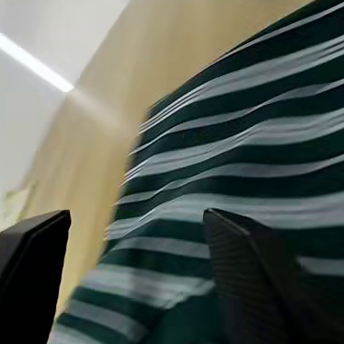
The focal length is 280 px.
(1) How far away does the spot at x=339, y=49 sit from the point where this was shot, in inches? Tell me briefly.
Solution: The spot at x=339, y=49 appears at a camera distance of 5.6 in.
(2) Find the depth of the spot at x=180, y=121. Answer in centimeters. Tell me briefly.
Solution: The spot at x=180, y=121 has a depth from the camera of 20.4 cm.
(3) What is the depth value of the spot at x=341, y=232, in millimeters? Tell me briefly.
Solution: From the lens, the spot at x=341, y=232 is about 108 mm away.
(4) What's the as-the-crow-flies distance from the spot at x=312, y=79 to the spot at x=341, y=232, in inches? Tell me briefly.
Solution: Taking depth into account, the spot at x=312, y=79 and the spot at x=341, y=232 are 2.9 in apart.
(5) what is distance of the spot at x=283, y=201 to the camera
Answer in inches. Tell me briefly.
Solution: From where the picture was taken, the spot at x=283, y=201 is about 4.9 in away.
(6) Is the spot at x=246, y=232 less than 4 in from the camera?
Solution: Yes.
